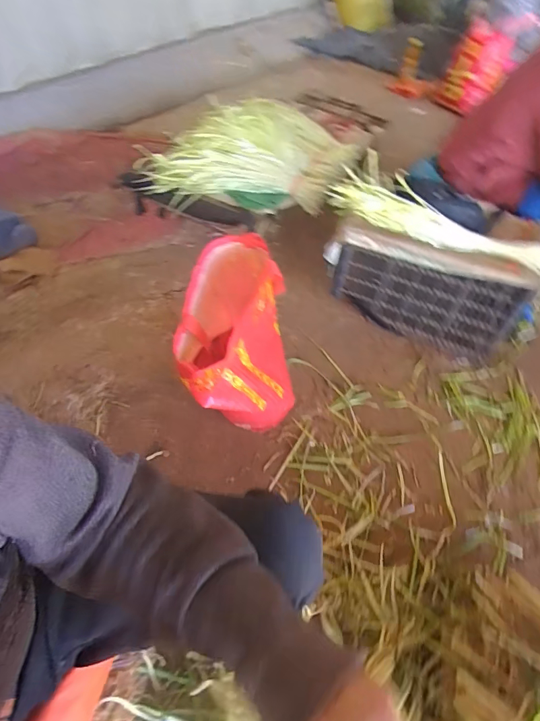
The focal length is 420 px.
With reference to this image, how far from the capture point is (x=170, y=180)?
1327 millimetres

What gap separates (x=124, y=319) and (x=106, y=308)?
68 mm

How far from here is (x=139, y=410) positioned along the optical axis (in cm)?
102.8

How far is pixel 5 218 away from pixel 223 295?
107.2 cm

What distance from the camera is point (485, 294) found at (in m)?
1.079

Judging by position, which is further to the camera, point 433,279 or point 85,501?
point 433,279

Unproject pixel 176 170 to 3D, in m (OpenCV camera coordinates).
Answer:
(-0.301, -0.610, 1.336)

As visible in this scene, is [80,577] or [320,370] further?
[320,370]

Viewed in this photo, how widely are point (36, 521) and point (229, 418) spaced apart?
703mm

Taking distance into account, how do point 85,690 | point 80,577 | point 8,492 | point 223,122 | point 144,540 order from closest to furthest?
point 8,492
point 144,540
point 80,577
point 85,690
point 223,122

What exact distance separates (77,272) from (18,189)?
0.665m

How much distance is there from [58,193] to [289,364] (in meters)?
1.208

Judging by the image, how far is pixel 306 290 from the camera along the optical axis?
1361mm

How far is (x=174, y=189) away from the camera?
133.1 cm

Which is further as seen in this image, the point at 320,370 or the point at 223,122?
the point at 223,122

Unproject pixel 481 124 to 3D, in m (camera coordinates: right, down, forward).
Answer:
(0.626, -0.695, 1.231)

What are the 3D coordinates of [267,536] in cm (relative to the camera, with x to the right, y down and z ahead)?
(-0.2, 17.5, 41.5)

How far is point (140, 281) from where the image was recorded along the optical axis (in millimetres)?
1327

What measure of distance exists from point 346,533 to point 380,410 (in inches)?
13.35

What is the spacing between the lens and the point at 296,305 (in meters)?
1.334

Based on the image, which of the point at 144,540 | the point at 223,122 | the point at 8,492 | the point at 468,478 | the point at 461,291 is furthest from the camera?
the point at 223,122

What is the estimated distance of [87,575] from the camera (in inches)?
14.98

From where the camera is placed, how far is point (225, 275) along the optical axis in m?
0.885
